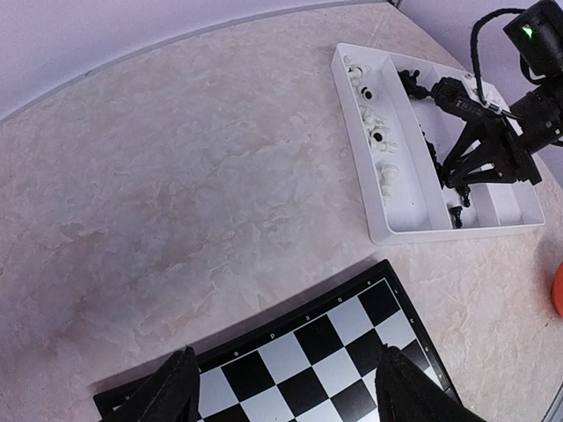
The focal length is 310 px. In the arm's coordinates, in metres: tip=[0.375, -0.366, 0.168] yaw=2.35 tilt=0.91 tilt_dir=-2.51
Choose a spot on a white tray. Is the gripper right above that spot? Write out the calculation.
White tray: at (503, 210)
Spot straight below the gripper: (251, 356)
Error right in the picture ≈ 0.333 m
Error up in the picture ≈ 0.151 m
Picture right, in the arm's axes = (cos(yaw), sin(yaw)) = (cos(2.35), sin(2.35)) = (-0.703, 0.711)
Picture up, in the arm's axes = (-sin(yaw), cos(yaw)) = (-0.711, -0.703)
Move = error right · picture right + error up · picture up = 0.333 · (-0.703, 0.711) + 0.151 · (-0.711, -0.703) = (-0.341, 0.131) m
Goal = tip + move = (0.375, -0.366) + (-0.341, 0.131) = (0.034, -0.235) m
Distance to move = √((-0.341)² + 0.131²) = 0.365 m
Lined up (within 0.02 m)? 0.365 ≥ 0.02, so no
